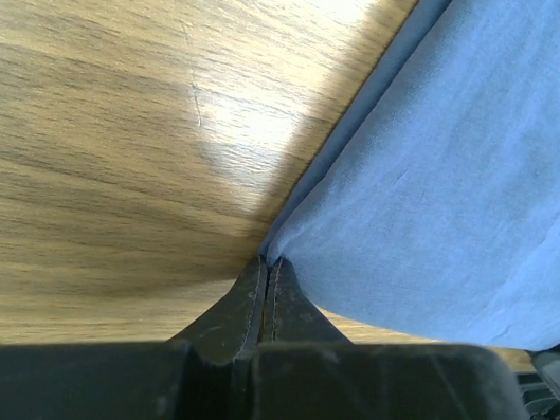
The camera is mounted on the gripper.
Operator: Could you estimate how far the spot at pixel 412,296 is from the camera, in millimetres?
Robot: 179
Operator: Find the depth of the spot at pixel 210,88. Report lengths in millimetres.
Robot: 109
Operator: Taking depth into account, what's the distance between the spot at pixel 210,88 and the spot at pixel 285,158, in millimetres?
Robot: 33
